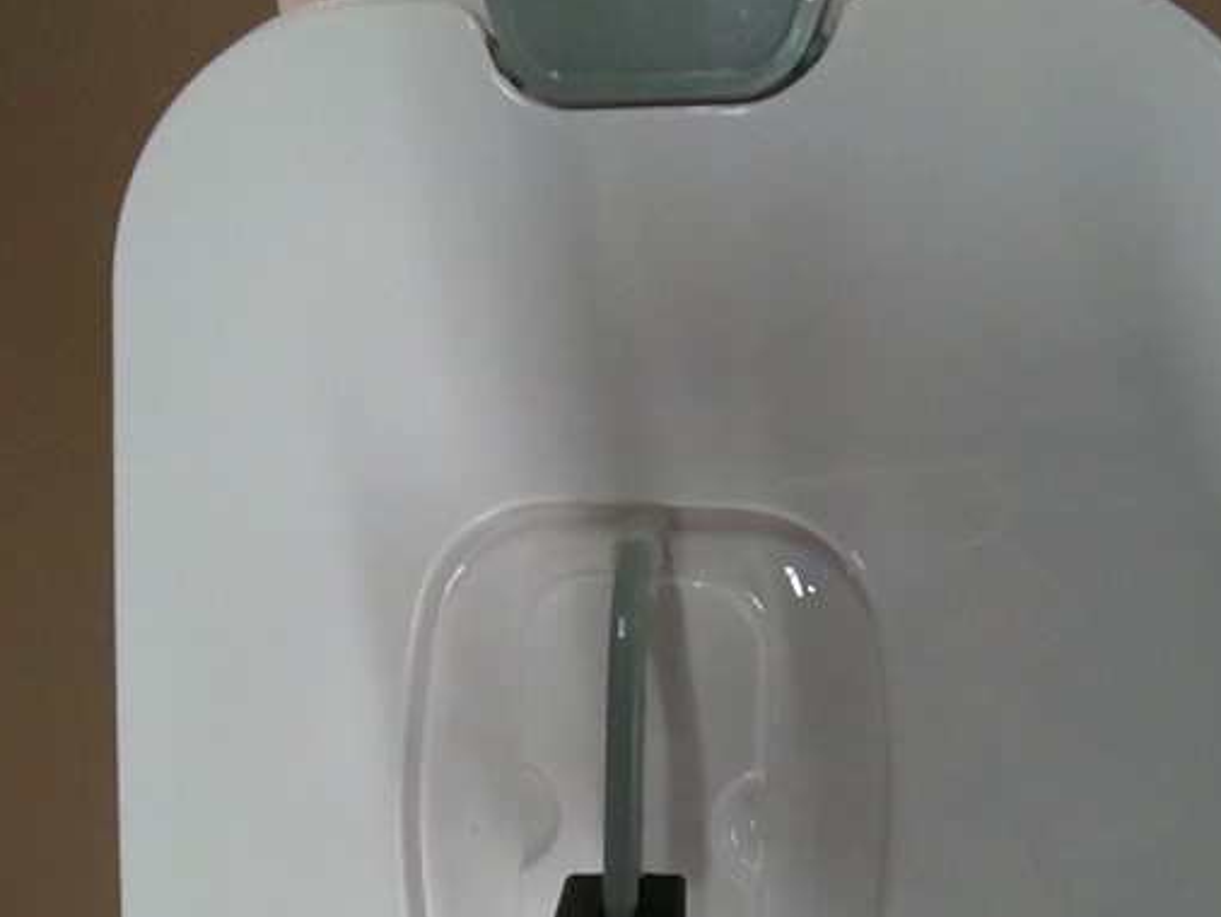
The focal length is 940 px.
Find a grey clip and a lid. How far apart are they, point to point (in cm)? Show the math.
Grey clip: at (647, 39), depth: about 17.7 cm
Lid: at (1060, 474), depth: about 18.4 cm
Difference across the image: about 11.5 cm
Depth difference = 18.4 - 17.7 = 0.7 cm
Total distance = sqrt(difference across the image^2 + depth difference^2) = sqrt(11.5^2 + 0.7^2) = 11.5 cm
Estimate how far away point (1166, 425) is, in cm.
18.1
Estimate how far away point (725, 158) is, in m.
0.18
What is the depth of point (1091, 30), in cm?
17.2
